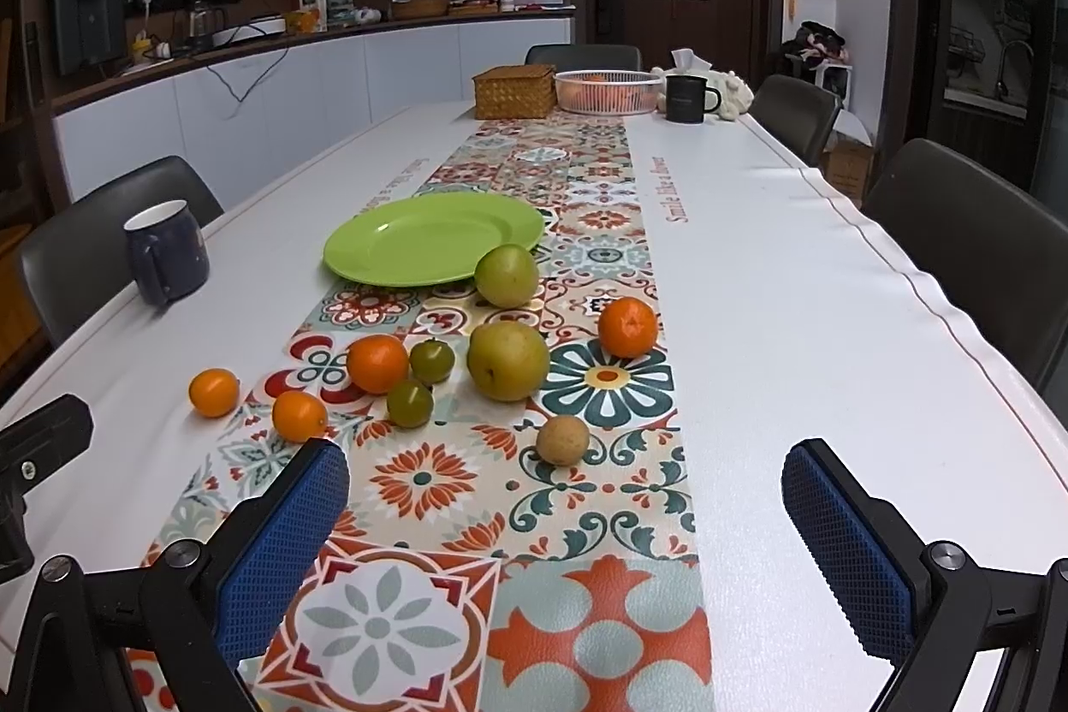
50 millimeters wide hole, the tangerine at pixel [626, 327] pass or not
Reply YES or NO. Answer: YES
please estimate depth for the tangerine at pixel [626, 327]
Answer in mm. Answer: 341 millimeters
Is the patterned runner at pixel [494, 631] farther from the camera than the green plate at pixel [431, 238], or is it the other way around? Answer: the green plate
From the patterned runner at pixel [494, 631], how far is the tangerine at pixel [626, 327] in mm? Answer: 207 millimeters
